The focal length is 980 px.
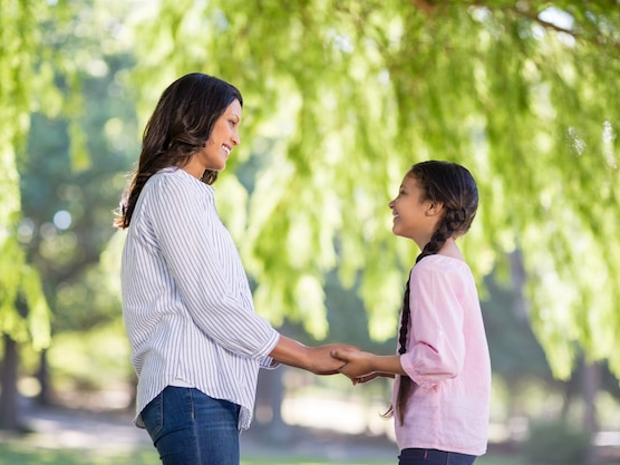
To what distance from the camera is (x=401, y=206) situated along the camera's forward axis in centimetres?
267

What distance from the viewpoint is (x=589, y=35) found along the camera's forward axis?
223 inches

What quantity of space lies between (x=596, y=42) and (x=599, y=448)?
51.7 ft

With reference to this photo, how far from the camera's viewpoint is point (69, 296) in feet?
71.8

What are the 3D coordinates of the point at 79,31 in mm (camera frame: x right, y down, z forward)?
(-4085, -3561, 17450)

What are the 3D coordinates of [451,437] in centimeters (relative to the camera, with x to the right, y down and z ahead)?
(35, 51, 243)

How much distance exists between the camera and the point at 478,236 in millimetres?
6697

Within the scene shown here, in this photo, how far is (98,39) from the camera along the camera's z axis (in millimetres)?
17311

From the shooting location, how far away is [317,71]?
21.2 feet

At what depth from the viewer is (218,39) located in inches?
251

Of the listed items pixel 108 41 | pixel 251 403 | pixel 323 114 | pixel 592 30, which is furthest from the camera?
pixel 108 41

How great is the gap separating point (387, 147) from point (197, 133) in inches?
179

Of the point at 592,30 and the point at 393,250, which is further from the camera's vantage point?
the point at 393,250

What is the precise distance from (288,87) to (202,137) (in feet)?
14.5

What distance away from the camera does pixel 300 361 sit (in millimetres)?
2283

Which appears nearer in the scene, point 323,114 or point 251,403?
point 251,403

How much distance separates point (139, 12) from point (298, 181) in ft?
5.74

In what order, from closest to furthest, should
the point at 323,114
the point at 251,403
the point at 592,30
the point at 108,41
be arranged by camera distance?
1. the point at 251,403
2. the point at 592,30
3. the point at 323,114
4. the point at 108,41

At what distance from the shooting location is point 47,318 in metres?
6.06

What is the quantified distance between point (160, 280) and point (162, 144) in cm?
36

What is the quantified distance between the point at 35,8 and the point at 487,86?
2825mm

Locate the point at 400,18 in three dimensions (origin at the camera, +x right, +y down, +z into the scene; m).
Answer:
(0.63, -1.49, 6.85)

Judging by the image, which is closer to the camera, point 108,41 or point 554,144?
point 554,144
